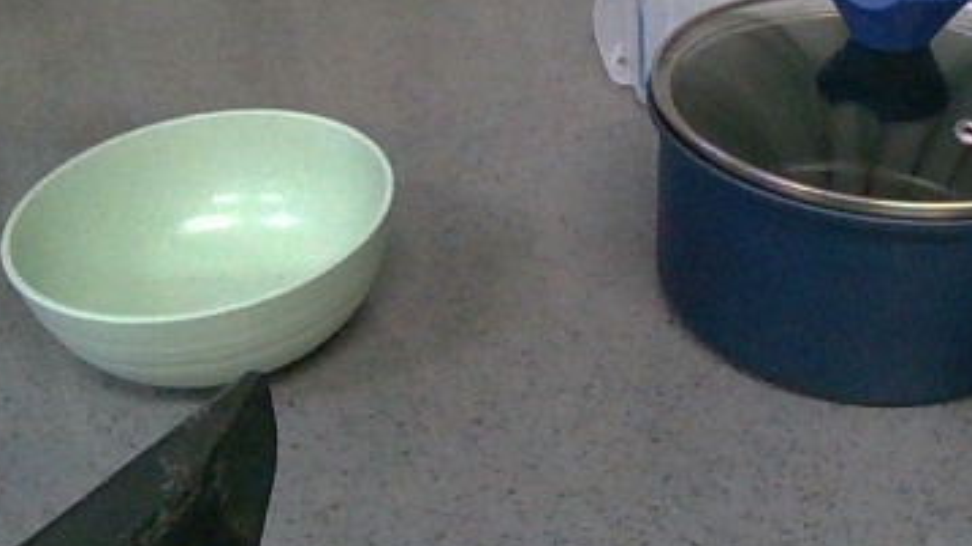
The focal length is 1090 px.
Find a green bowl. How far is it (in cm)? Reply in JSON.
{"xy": [202, 248], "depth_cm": 43.4}
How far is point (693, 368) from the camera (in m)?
0.391
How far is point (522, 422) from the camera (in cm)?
36.8
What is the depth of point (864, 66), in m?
0.378
